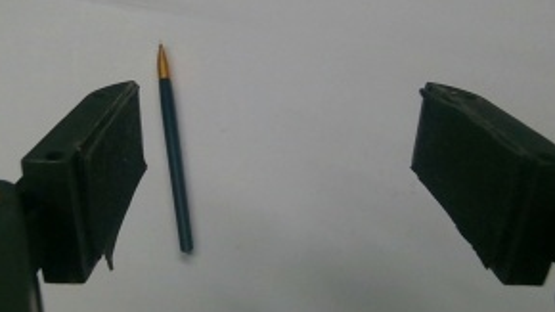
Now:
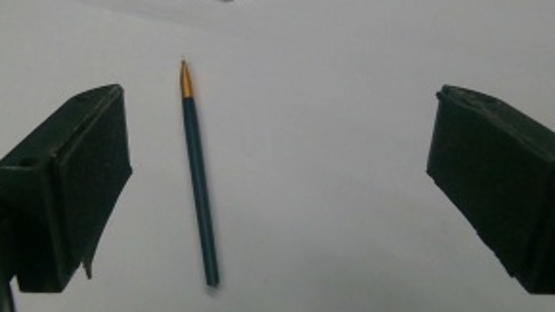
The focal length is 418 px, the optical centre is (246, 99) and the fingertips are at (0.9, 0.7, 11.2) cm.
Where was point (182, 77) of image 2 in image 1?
[159, 60]
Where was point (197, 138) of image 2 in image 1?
[174, 121]
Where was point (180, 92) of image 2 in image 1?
[157, 75]
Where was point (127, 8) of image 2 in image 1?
[107, 0]
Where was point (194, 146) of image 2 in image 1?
[170, 125]
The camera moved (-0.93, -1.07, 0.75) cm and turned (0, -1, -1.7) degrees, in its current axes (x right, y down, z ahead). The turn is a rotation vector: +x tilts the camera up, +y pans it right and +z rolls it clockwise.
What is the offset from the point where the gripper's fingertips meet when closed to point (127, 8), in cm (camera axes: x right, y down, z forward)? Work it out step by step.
In image 1: (107, 0)
Lens distortion: small
Corrected for the turn = (107, 0) rotated by (0, 1, 1.7) degrees = (118, -3)
Parallax in y = -3 - 8 = -11 px
Pixels from centre = -3 - 99 = -102 px
Depth = (focal length × move down - pixels from centre × move ahead) / parallax = (418 × (-1.07) - (-102) × 0.75) / (-11) = (-447.26 - (-76.5)) / (-11) = -370.76 / (-11) = 33.7 cm
Right of the camera = (x - centre x) × depth / focal length = (127 - 246) × 33.7 / 418 = -9.6 cm
Down from the camera = (y - centre y) × depth / focal length = (8 - 99) × 33.7 / 418 = -7.3 cm
From the fingertips = (right, down, depth) - fingertips = (-9.6, -7.3, 33.7) - (0.9, 0.7, 11.2) = (-10.5, -8.0, 22.5) cm
Between the fingers? no
